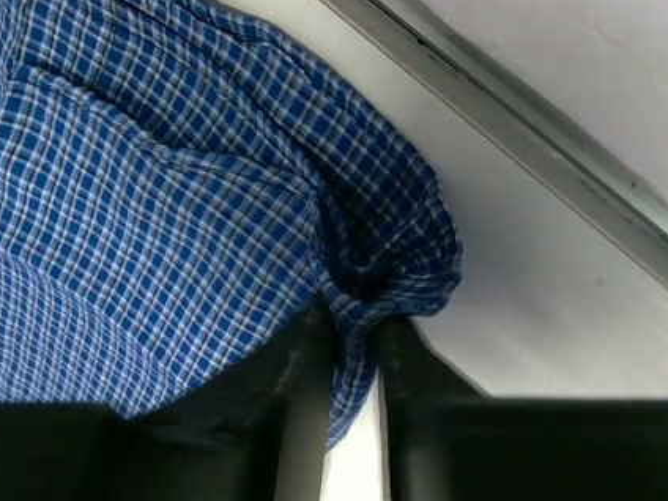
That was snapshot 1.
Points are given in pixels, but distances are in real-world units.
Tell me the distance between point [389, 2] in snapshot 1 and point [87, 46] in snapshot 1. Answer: approximately 84 mm
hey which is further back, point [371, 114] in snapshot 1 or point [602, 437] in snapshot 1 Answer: point [371, 114] in snapshot 1
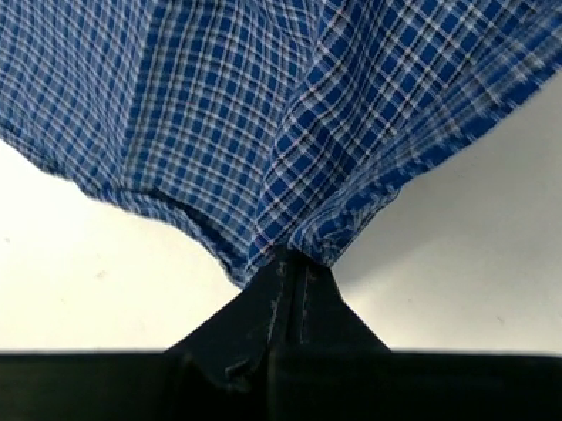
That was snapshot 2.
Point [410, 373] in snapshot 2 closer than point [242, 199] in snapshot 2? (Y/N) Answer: Y
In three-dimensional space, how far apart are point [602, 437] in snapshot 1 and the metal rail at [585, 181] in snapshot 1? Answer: approximately 106 mm
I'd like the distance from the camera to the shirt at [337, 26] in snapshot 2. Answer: approximately 147 mm
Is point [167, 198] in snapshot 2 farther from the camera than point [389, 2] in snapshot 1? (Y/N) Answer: Y
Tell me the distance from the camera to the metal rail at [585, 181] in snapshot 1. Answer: approximately 127 mm
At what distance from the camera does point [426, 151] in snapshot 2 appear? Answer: approximately 145 mm
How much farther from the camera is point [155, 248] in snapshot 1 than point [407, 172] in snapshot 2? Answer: 34 mm
